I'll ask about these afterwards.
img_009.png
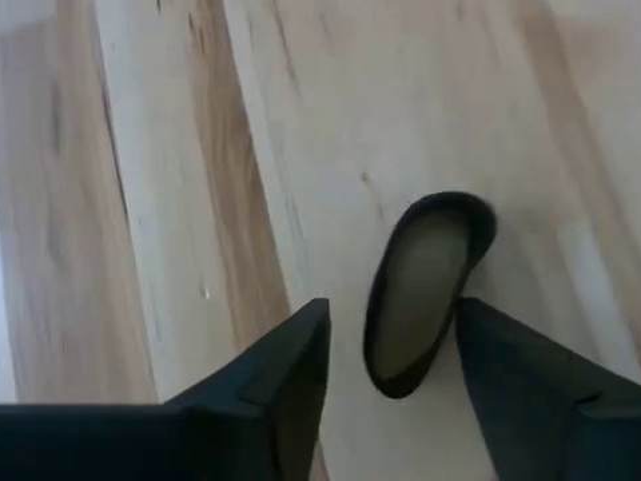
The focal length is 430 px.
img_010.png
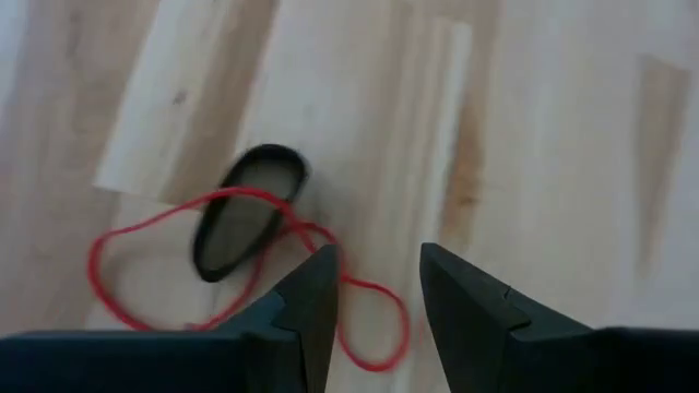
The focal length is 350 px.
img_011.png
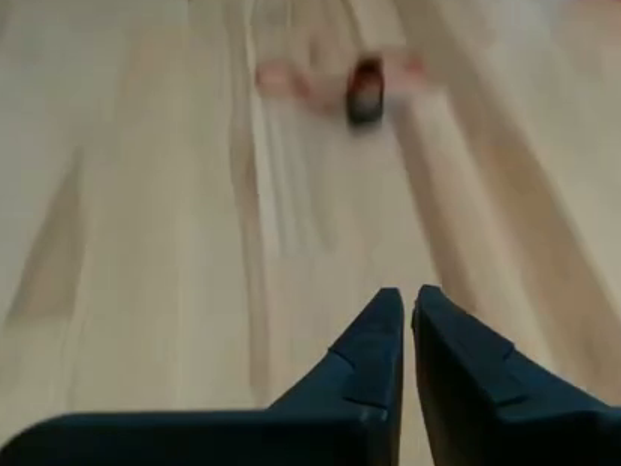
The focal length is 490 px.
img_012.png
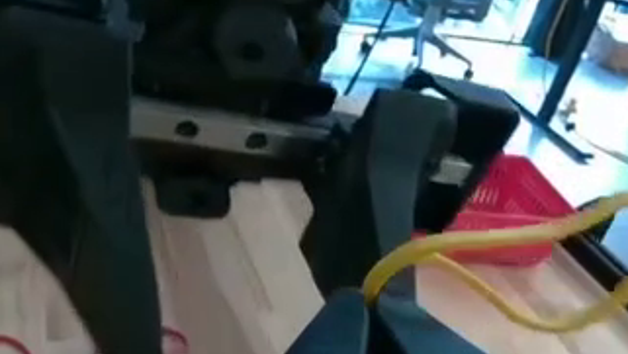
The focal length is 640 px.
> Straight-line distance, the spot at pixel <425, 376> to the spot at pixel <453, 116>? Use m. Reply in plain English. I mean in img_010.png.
Somewhere around 0.112 m.
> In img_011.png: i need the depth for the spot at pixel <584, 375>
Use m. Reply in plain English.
0.217 m or so.
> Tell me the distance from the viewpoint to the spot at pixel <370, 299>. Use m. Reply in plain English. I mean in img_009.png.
Around 0.110 m.
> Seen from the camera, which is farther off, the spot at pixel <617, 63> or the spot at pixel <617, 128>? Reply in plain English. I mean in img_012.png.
Probably the spot at pixel <617, 63>.
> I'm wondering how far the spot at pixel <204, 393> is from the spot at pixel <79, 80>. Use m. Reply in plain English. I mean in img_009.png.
0.135 m
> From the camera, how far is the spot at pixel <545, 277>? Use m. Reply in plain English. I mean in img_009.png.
The camera is 0.114 m from the spot at pixel <545, 277>.
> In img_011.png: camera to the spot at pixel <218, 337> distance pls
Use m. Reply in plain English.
0.241 m from the camera.
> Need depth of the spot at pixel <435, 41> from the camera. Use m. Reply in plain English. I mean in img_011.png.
Around 0.361 m.
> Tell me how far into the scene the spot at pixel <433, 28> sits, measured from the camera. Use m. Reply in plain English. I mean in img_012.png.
Estimated at 3.725 m.
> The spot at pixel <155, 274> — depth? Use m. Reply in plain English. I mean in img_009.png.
That's 0.136 m.
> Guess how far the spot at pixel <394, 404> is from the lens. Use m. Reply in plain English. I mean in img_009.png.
Roughly 0.116 m.
